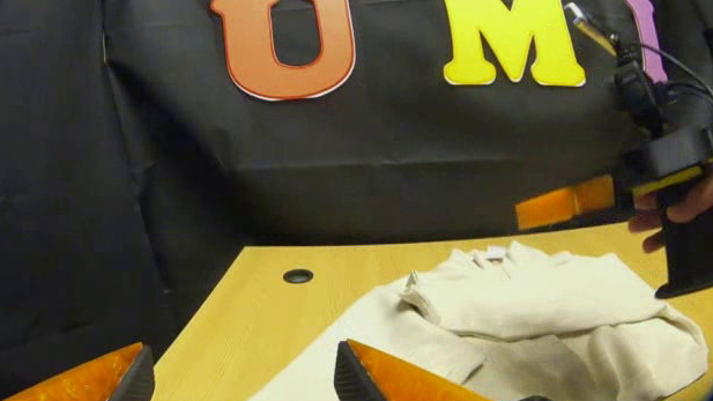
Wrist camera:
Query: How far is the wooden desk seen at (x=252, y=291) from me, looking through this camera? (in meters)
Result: Looks like 0.542 m.
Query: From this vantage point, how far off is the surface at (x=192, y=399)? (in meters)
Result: 0.298 m from the camera.
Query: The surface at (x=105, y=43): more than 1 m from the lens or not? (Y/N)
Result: N
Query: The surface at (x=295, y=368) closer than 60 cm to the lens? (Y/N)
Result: Y
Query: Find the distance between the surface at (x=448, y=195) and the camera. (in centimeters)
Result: 76.1 cm.
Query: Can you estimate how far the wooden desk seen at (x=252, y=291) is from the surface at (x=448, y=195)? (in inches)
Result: Roughly 17.7 in in a straight line.
